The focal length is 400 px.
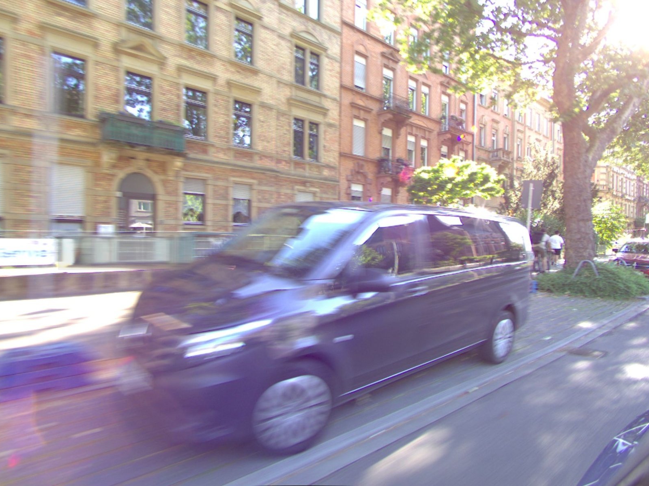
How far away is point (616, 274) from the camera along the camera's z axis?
11322mm

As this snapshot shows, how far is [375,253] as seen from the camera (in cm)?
426

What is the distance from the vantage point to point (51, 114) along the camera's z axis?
342 cm

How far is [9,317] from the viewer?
19.4 ft

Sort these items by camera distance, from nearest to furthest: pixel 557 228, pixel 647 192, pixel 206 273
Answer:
pixel 206 273 < pixel 557 228 < pixel 647 192

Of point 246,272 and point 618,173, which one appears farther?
point 618,173

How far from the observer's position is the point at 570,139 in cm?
1212

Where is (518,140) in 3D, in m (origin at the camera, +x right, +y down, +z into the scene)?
(17.58, -8.96, 37.51)

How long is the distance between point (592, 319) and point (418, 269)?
6.29m

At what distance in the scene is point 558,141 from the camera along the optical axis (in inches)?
1757

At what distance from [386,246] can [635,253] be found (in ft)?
48.1

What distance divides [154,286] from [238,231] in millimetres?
1268

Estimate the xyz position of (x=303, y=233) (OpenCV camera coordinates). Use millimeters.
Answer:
(-263, -107, 4990)

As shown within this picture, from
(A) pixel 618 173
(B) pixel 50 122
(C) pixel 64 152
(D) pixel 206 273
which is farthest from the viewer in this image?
(A) pixel 618 173

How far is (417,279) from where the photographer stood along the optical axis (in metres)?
3.71

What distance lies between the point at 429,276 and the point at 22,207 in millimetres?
13386

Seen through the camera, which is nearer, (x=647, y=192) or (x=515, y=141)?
(x=515, y=141)

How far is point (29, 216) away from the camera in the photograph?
40.3ft

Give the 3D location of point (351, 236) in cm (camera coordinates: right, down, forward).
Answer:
(21, -5, 326)

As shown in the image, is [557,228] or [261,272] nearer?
[261,272]

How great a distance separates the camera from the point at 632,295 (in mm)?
10816

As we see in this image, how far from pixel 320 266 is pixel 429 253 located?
1483mm

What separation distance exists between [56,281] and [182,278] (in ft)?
20.6
